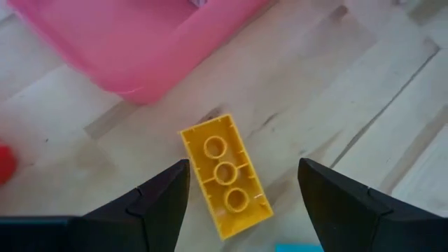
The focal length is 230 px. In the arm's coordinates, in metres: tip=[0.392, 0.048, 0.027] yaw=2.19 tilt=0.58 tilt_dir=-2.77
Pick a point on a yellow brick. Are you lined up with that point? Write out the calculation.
Yellow brick: at (226, 174)
Where the gripper would land: (237, 168)
Error right in the picture ≈ -0.006 m
Error up in the picture ≈ -0.003 m
Picture right, in the arm's axes = (cos(yaw), sin(yaw)) = (cos(2.19), sin(2.19)) = (-0.580, 0.814)
Picture up, in the arm's axes = (-sin(yaw), cos(yaw)) = (-0.814, -0.580)
Move = error right × picture right + error up × picture up = -0.006 × (-0.580, 0.814) + (-0.003) × (-0.814, -0.580) = (0.006, -0.003) m
Goal = tip + move = (0.392, 0.048) + (0.006, -0.003) = (0.398, 0.045) m
Length of the move = √(0.006² + (-0.003)²) = 0.007 m
Lined up (within 0.02 m)? 0.007 < 0.02, so yes
